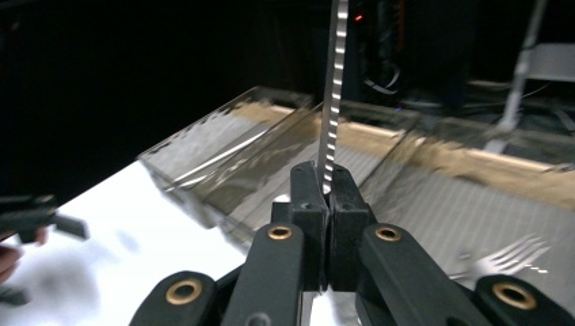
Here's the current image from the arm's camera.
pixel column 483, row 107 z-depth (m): 1.578
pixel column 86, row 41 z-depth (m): 0.947
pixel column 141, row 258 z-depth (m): 0.394
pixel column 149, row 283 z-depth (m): 0.359
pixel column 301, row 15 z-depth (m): 1.405
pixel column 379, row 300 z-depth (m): 0.068
